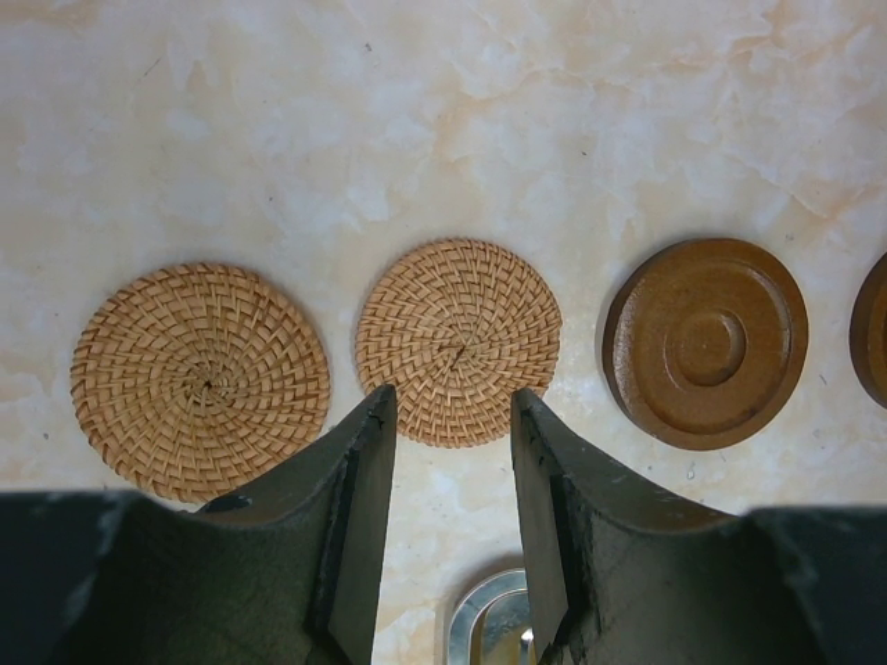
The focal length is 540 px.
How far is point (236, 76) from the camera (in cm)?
22.8
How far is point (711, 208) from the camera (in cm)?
27.2
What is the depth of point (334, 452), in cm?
9.8
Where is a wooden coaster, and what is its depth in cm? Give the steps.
Pixel: (707, 324)
Edges: (705, 240), (705, 449)
Apparent size = 449 - 240 = 209 px
Actual size ≈ 10.7 cm
Depth = focal length * actual size / apparent size = 540 * 10.7 / 209 = 27.6 cm
